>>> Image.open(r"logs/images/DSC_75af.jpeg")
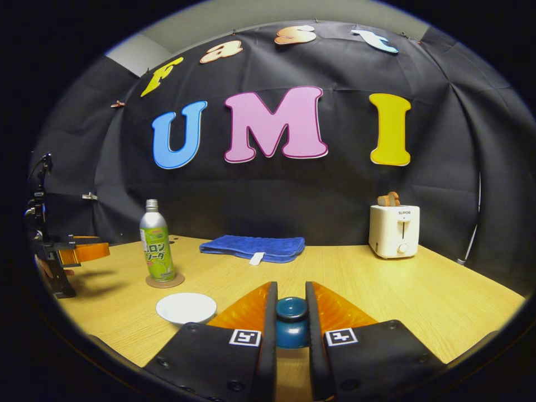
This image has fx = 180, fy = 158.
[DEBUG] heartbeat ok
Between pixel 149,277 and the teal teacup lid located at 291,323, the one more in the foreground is the teal teacup lid located at 291,323.
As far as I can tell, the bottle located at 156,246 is 12.4 inches from the camera.
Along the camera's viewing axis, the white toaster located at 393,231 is 14.7 inches out.
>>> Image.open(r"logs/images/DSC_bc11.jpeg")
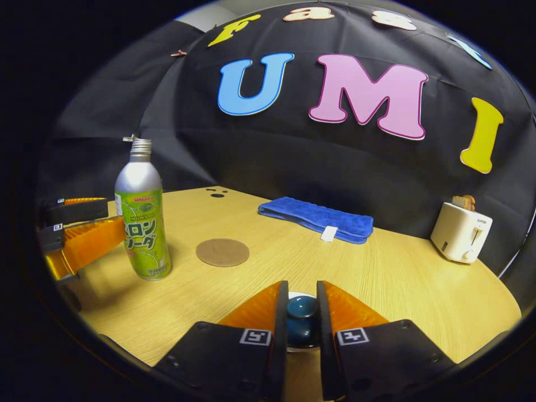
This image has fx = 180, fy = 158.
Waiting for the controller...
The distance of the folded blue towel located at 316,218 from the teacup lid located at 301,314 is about 17.3 inches.
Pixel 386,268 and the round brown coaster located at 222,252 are 12.6 inches apart.
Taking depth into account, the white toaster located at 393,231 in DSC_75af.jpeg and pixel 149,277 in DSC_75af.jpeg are 24.5 inches apart.
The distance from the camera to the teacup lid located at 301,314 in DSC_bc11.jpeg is 3.5 inches.
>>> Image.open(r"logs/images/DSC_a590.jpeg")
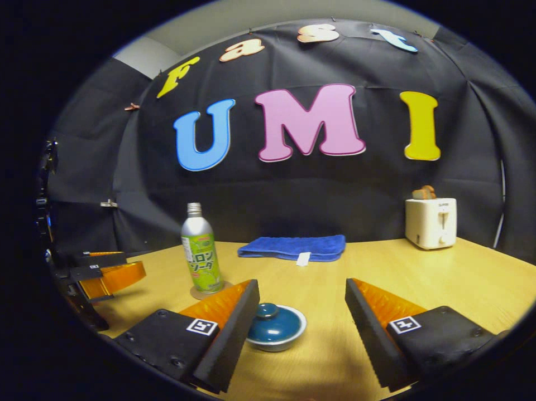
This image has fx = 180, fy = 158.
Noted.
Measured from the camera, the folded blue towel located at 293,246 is 22.5 inches away.
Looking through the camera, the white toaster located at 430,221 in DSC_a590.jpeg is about 12.9 inches away.
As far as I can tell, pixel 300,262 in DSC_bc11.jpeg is 11.7 inches from the camera.
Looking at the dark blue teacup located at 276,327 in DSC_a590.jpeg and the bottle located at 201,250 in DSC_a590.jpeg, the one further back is the bottle.
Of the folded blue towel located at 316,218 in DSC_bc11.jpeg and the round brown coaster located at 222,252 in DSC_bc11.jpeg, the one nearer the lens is the round brown coaster.
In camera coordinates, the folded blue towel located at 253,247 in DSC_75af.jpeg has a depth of 22.8 inches.
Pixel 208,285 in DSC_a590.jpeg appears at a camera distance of 11.8 inches.
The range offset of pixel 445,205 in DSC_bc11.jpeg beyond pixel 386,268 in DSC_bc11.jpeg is 3.4 inches.
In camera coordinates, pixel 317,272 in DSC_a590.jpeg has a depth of 14.9 inches.
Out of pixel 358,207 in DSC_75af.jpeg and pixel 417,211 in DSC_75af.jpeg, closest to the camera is pixel 417,211 in DSC_75af.jpeg.
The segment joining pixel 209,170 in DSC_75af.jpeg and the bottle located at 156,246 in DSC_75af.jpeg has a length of 17.0 inches.
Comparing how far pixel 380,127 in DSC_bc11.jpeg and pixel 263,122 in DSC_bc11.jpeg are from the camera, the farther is pixel 263,122 in DSC_bc11.jpeg.
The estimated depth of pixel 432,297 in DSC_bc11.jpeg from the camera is 6.3 inches.
